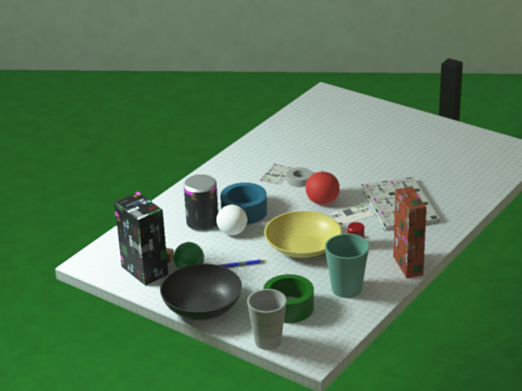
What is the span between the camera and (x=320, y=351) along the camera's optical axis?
2.48 m

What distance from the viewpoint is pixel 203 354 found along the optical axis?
396.3 cm

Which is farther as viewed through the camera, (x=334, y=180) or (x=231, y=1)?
(x=231, y=1)

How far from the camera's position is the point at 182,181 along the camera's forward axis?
3039mm

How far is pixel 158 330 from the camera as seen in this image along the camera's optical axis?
407.4 cm

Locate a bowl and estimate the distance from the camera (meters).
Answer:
(201, 291), 2.650 meters

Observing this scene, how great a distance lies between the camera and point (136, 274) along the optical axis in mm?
2696

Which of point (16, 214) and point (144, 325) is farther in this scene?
point (16, 214)

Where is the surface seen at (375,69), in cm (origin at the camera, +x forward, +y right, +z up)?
(557.1, 49.9, 54.9)

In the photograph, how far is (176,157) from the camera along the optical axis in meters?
5.00

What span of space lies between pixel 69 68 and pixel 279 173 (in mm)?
2824

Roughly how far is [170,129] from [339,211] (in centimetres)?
237.5

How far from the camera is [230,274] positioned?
8.643 feet

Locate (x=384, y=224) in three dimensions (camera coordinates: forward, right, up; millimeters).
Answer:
(2832, 274, -64)

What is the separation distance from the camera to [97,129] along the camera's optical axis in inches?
205.26

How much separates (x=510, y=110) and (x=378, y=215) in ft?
8.29

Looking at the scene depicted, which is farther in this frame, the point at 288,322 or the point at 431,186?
the point at 431,186

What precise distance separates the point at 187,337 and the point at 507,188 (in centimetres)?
141.9
